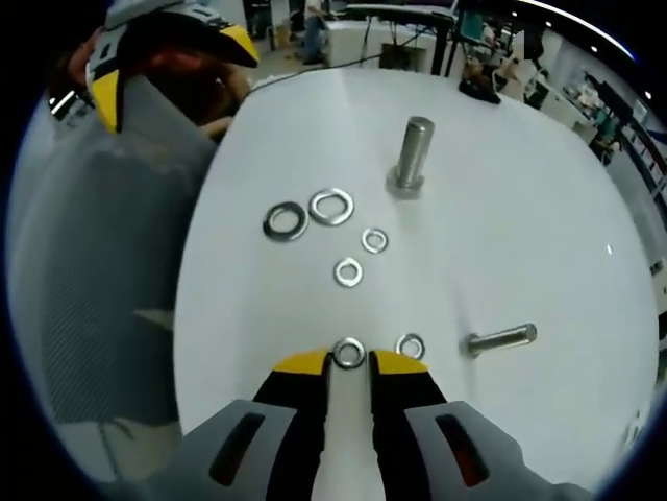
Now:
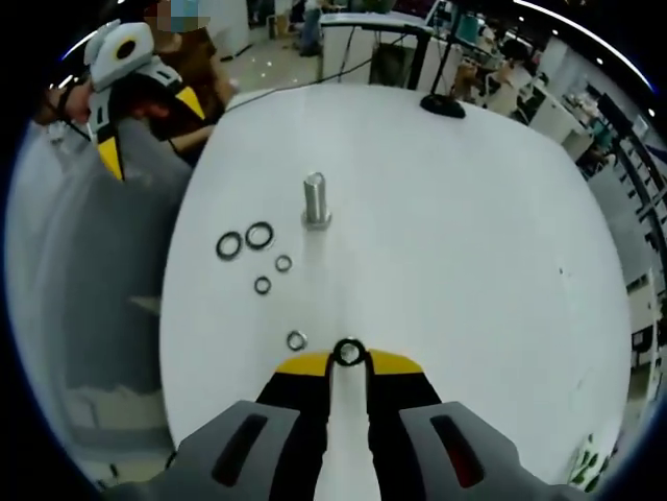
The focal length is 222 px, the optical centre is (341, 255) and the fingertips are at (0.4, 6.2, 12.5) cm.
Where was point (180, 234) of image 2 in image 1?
[199, 220]
